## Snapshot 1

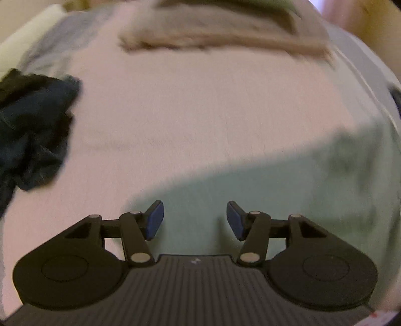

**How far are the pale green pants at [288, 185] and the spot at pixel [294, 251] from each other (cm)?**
Best guess: 25.6 centimeters.

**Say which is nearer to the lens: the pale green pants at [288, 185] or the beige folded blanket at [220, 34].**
The pale green pants sit closer.

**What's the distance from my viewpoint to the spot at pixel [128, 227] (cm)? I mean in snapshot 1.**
Looks like 8.4 centimeters.

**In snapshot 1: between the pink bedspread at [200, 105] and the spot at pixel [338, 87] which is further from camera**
The spot at pixel [338, 87] is further away.

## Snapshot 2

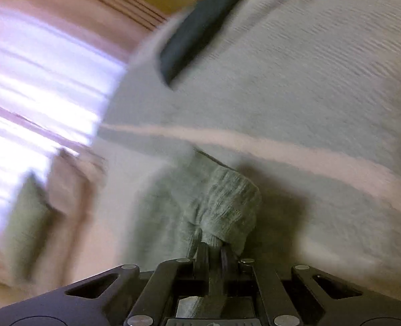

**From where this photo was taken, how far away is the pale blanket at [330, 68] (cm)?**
That's 20.8 centimeters.

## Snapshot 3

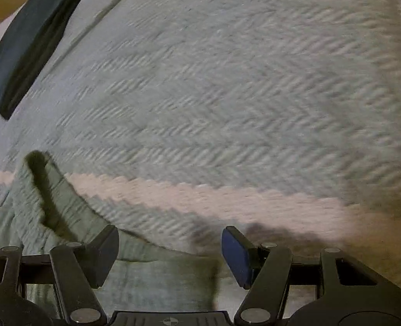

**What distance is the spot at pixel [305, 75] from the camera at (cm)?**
About 21.2 centimeters.

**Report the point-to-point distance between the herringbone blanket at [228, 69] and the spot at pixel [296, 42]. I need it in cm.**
Just about 6.7 centimeters.

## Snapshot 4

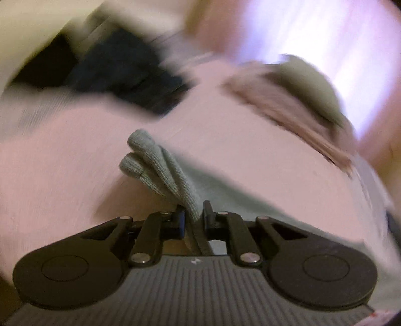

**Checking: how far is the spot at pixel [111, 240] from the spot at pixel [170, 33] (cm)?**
Somewhere around 130.1 centimeters.

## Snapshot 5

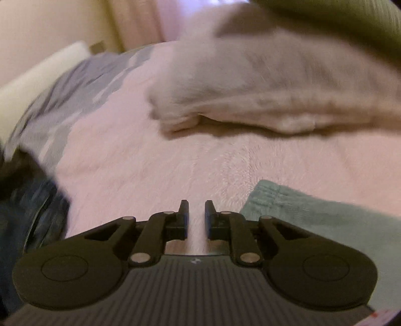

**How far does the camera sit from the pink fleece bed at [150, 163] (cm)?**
That's 23.5 centimeters.

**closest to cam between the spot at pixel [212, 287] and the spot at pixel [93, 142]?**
The spot at pixel [212, 287].

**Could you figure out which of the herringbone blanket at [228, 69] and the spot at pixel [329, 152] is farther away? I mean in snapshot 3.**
That would be the herringbone blanket at [228, 69].

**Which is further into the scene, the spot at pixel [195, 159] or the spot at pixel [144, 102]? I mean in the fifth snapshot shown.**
It's the spot at pixel [144, 102].

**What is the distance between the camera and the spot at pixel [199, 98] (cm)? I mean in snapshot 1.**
38.8 centimeters or so.

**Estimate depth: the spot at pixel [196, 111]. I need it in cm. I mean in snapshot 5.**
It's 23.3 centimeters away.

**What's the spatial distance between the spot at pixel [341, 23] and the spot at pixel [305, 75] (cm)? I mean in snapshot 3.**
I get 6.2 centimeters.

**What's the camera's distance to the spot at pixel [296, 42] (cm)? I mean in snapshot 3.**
Estimated at 22.2 centimeters.

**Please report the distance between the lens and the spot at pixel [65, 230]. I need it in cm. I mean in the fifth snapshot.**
The camera is 17.9 centimeters from the spot at pixel [65, 230].

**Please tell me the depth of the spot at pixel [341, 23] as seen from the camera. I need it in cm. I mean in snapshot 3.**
About 20.3 centimeters.

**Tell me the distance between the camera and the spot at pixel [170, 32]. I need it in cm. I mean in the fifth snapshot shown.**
106.5 centimeters from the camera.

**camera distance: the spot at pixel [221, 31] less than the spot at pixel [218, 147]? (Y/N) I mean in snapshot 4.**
N

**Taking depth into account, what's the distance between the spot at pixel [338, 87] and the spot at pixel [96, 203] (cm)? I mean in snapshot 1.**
Roughly 71.9 centimeters in a straight line.

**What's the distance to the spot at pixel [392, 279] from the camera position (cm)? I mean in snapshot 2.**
11.1 centimeters, roughly.

